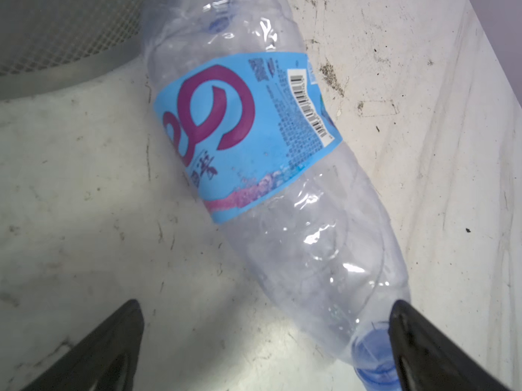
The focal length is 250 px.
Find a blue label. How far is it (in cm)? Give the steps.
Pixel: (244, 117)
Edge pixels: (218, 59), (284, 187)
Apparent size = sqrt((284 - 218)^2 + (187 - 59)^2) = 144 px
True size: about 4.8 cm
Depth = focal length * true size / apparent size = 250 * 4.8 / 144 = 8.3 cm
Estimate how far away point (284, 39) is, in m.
0.107
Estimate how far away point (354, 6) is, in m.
0.232
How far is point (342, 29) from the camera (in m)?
0.216
